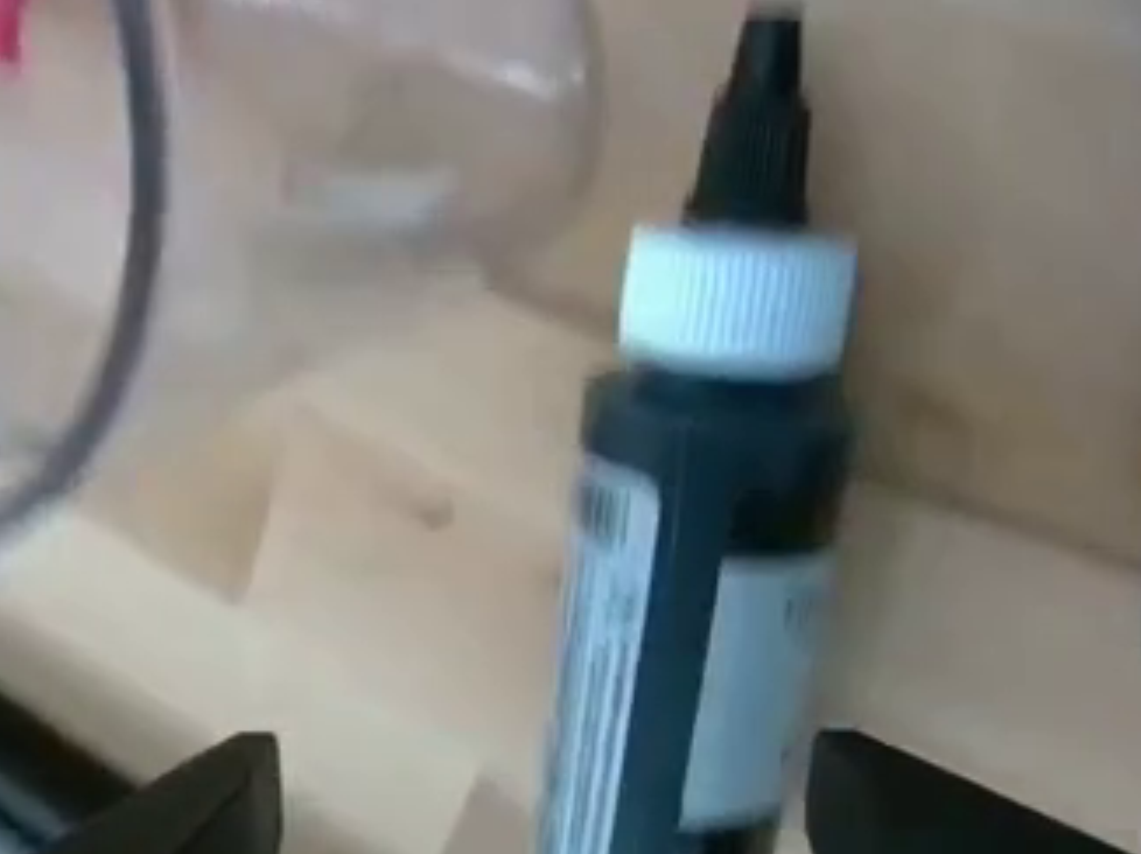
Input: Hey, how wide's the white cap at pixel (736, 295) in mm? Format: JSON
Output: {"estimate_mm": 17}
Input: Looking at this photo, what's the depth of the white cap at pixel (736, 295) in mm? Format: JSON
Output: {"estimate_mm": 133}
Input: What is the real-world size of the white cap at pixel (736, 295) at its longest in mm? Format: JSON
Output: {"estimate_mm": 27}
